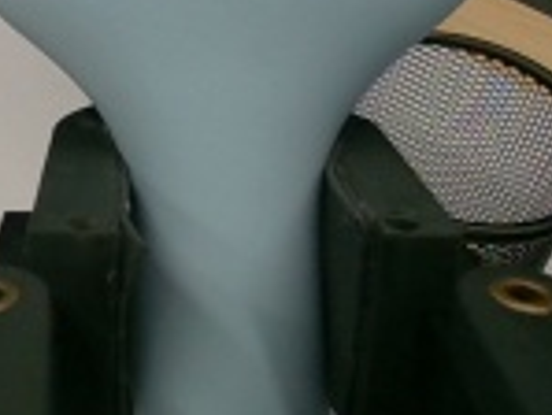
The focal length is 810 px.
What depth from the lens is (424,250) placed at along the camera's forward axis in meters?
0.077

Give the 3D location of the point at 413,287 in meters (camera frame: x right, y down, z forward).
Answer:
(0.012, 0.007, 0.078)

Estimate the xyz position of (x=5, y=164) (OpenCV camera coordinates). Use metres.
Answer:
(-0.122, -0.019, 0.352)

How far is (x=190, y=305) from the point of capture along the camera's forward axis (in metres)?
0.087

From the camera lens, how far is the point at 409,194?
0.275 feet

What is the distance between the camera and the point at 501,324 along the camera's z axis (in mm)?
71

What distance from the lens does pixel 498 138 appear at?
296 mm

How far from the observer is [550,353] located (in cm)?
6.7

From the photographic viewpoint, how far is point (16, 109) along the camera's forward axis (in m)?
0.376

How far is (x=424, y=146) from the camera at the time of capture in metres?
0.313

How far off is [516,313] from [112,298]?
1.36 inches

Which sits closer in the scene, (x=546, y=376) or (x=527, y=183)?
(x=546, y=376)

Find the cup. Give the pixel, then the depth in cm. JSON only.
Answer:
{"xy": [490, 138], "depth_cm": 29.8}

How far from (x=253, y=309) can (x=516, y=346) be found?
0.029 metres

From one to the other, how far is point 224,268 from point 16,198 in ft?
0.903

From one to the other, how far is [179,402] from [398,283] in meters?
0.028
